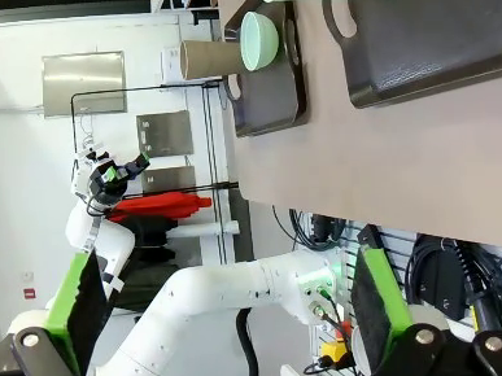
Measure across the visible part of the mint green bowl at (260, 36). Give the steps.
Real size ≈ 9.9 cm
Edges: (260, 14), (260, 68)
Apparent size = 68 − 14 = 54 px
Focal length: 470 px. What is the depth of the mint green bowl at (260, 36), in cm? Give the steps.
Depth = focal length × real size / apparent size = 470 × 9.9 / 54 = 86.2 cm
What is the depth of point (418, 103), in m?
0.509
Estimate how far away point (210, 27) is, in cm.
456.3
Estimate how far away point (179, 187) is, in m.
4.361
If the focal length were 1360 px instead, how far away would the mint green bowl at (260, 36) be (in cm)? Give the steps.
Depth = focal length × real size / apparent size = 1360 × 9.9 / 54 = 249.3 cm
